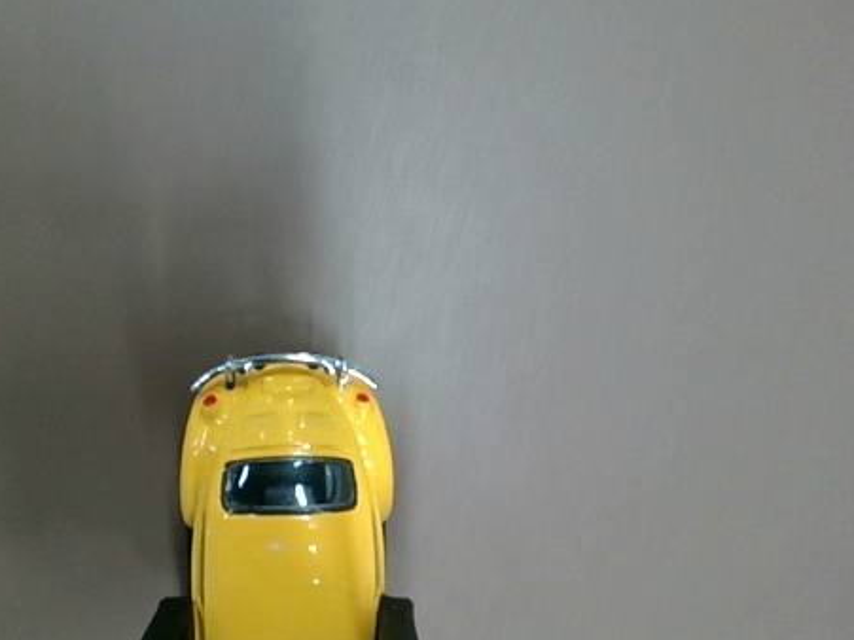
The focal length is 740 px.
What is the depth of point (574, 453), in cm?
19.9
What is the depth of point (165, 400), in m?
0.187
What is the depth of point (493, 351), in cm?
19.3
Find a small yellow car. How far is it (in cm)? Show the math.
Pixel: (288, 485)
Endpoints: (192, 580), (383, 580)
Size in the image = 383 - 192 = 191 px
Real size: about 3.8 cm
Depth = focal length * real size / size in the image = 740 * 3.8 / 191 = 14.7 cm
